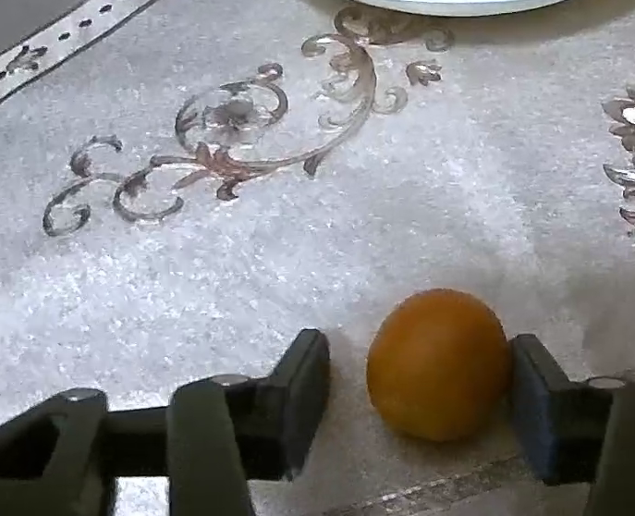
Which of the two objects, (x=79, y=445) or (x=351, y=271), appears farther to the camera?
(x=351, y=271)

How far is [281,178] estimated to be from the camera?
0.670 feet

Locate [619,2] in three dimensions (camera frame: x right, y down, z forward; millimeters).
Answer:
(111, -95, 226)

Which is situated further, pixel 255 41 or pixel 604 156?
pixel 255 41

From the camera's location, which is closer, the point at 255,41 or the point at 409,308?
the point at 409,308

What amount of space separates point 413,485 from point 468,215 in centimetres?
7.7

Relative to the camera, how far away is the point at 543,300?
172mm

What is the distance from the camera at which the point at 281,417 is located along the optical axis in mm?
110

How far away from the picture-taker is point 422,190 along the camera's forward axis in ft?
0.644

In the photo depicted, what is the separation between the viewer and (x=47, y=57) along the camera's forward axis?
0.820 feet

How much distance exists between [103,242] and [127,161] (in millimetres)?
31

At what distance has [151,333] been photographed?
0.182 metres

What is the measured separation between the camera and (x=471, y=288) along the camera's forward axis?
0.581 ft

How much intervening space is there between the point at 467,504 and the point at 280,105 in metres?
0.136

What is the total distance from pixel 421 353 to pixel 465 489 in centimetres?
3.9

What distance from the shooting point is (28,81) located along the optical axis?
0.799 feet

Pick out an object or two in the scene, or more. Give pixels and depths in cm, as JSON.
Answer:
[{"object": "patterned cloth", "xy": [191, 251], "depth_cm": 19.5}, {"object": "orange fruit", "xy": [438, 363], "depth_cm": 13.6}]

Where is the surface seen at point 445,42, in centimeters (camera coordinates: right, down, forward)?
(4.3, -7.5, 22.7)
